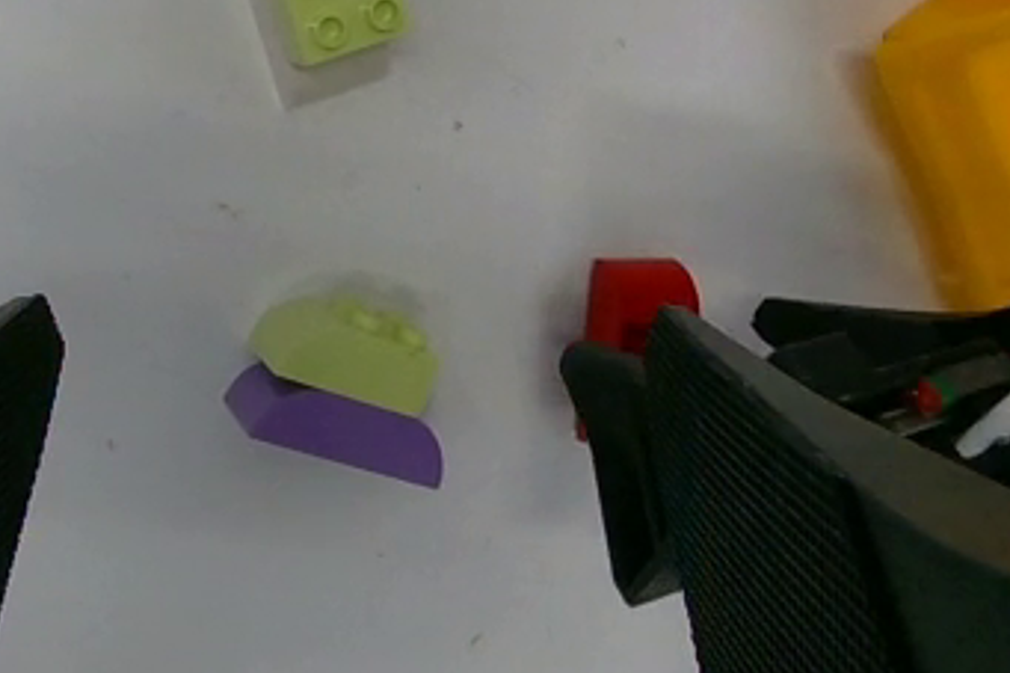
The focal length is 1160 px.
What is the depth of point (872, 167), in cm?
43.1
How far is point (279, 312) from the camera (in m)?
0.347
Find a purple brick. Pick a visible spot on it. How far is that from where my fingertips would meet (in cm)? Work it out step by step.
Where the fingertips would meet: at (346, 320), depth ≈ 14.9 cm
Purple brick: at (288, 413), depth ≈ 32.6 cm
Ahead = object depth - fingertip depth = 32.6 - 14.9 = 17.7 cm
Right of the fingertips ≈ -2.3 cm
Down from the fingertips ≈ 4.7 cm
Straight-line distance = sqrt(ahead^2 + right^2 + down^2) = sqrt(17.7^2 + (-2.3)^2 + 4.7^2) = 18.5 cm
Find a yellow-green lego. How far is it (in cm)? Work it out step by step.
Pixel: (342, 345)
Opposite edges: (258, 322), (438, 373)
Size in the image = sqrt((438 - 258)^2 + (373 - 322)^2) = 187 px
Actual size ≈ 5.5 cm
Distance from the camera = focal length * actual size / size in the image = 1160 * 5.5 / 187 = 34.1 cm
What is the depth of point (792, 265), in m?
0.424
